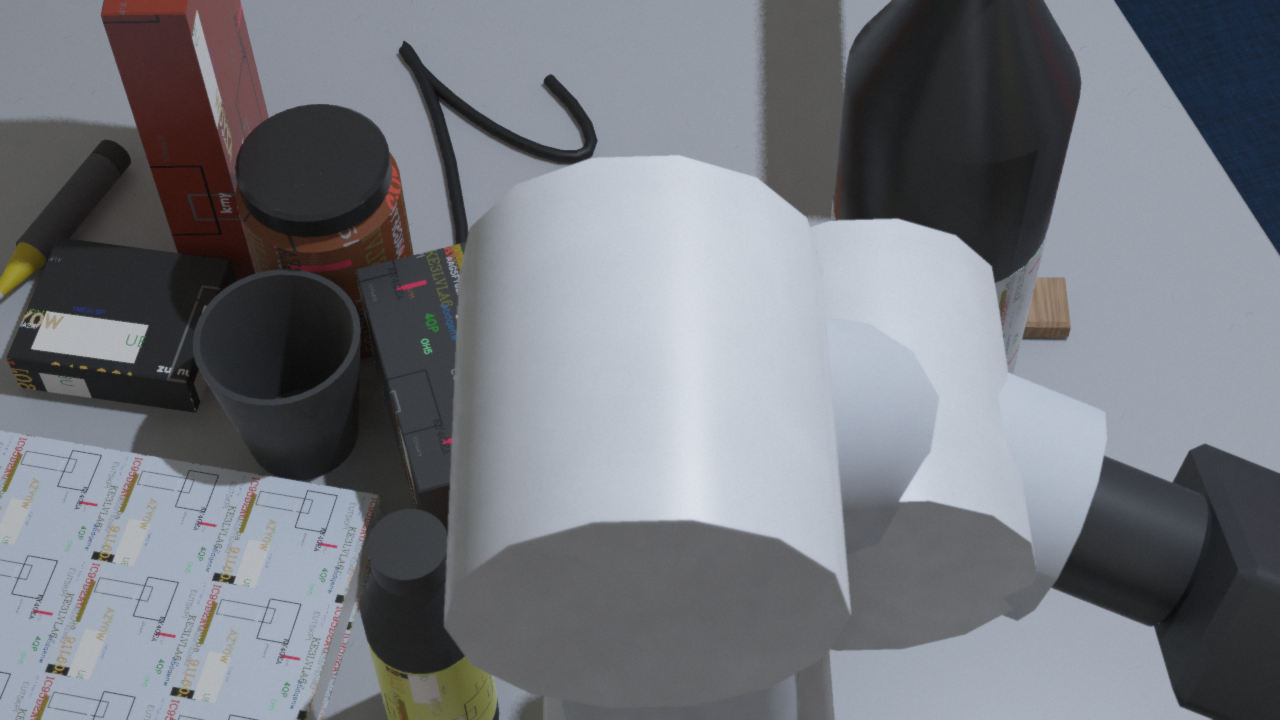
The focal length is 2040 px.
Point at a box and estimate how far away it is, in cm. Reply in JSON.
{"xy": [117, 324], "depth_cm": 96.2}
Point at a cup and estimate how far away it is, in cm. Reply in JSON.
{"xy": [285, 358], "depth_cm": 95.0}
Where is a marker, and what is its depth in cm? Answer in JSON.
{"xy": [65, 212], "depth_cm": 101.4}
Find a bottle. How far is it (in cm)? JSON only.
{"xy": [415, 626], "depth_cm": 76.7}
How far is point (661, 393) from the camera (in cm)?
49.3
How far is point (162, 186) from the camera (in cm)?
95.2
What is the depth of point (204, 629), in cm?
87.1
